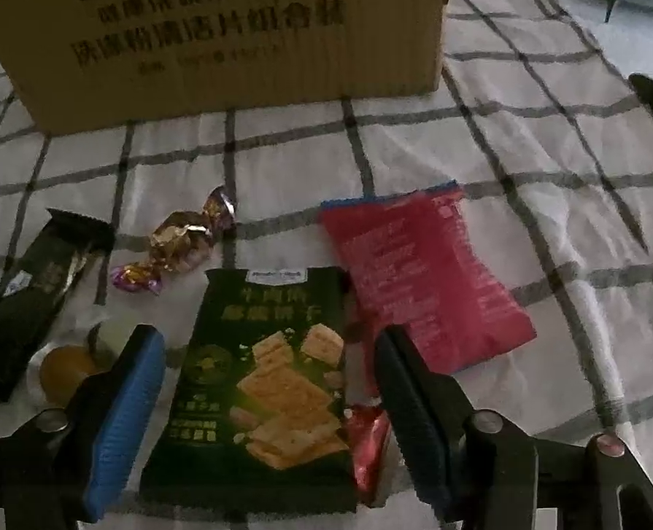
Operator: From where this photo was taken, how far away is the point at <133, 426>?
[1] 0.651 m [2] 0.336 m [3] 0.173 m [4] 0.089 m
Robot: 4
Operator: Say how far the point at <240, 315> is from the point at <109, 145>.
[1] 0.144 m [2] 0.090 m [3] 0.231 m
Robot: 1
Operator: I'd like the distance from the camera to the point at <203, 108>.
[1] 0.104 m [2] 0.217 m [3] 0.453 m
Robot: 2
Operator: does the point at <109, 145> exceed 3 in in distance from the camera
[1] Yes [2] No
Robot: 1
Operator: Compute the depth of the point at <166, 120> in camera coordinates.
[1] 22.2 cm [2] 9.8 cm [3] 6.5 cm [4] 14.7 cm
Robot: 1
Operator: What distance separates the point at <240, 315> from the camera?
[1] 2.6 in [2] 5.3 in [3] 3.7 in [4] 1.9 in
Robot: 2
